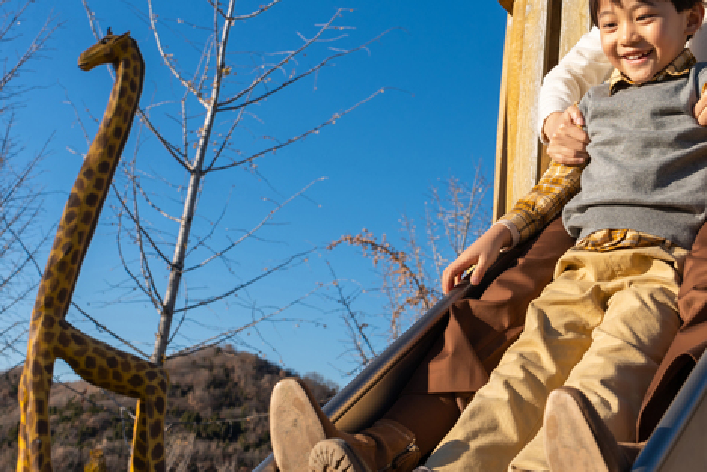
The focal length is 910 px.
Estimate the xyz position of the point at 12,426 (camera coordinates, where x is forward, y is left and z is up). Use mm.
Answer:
(24501, 8457, -4794)

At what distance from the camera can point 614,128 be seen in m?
2.16

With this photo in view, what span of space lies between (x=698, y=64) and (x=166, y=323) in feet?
20.4

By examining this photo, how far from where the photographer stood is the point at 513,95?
3369 mm

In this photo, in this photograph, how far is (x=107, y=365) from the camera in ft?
18.9

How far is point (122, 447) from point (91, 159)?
18874mm

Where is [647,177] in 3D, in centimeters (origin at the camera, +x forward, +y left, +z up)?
(202, -68, 14)

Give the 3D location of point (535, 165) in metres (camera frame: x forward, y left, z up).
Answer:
(3.03, -0.62, 0.24)

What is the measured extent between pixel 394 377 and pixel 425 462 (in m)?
0.24

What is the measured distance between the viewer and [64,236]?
595 cm

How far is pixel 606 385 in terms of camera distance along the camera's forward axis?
5.56 ft

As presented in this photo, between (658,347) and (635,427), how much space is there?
0.63ft

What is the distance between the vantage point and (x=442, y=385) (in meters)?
1.97

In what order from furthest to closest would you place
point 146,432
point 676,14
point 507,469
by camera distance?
point 146,432 → point 676,14 → point 507,469

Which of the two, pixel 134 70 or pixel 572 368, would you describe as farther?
pixel 134 70

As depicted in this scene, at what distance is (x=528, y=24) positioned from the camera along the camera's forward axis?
3310mm

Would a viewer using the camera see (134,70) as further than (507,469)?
Yes

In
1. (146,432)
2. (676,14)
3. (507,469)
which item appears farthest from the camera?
(146,432)

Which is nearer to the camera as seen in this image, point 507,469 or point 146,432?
point 507,469

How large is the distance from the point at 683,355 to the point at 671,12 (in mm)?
910

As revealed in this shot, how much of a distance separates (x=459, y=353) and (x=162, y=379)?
4.22m

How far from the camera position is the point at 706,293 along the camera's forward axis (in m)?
1.72

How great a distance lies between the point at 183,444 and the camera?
21.0m
